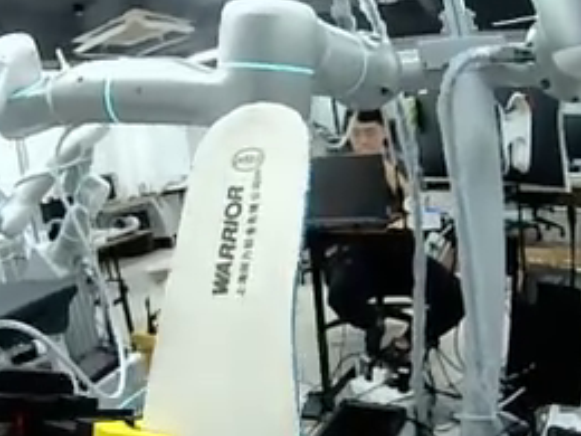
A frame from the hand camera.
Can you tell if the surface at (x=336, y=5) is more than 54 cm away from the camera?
Yes.

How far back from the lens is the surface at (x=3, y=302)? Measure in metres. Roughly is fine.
1.22

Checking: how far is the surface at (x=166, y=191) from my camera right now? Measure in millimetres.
6037

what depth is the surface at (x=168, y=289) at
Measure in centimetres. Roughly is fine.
22

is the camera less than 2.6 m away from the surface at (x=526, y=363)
Yes.

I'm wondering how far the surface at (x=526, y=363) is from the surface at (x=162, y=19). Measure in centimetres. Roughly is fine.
467

